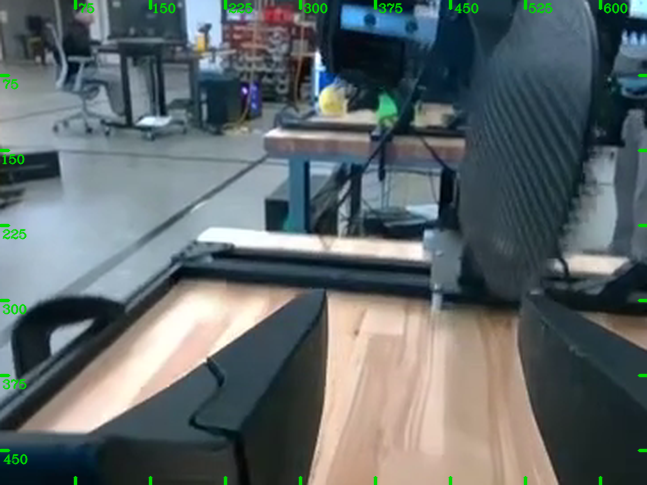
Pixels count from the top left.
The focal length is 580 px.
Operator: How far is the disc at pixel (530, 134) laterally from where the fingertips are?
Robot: About 2.5 centimeters right.
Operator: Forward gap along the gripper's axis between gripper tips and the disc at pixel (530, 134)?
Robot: 3.1 centimeters or so.
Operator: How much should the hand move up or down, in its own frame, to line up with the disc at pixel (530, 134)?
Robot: A correction of 3.1 centimeters up.
